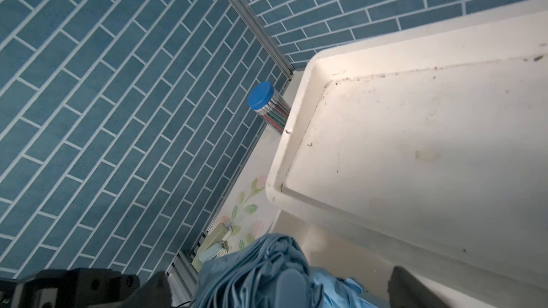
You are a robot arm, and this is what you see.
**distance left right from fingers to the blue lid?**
0.029 m to the left

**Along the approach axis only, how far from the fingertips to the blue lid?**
around 0.441 m

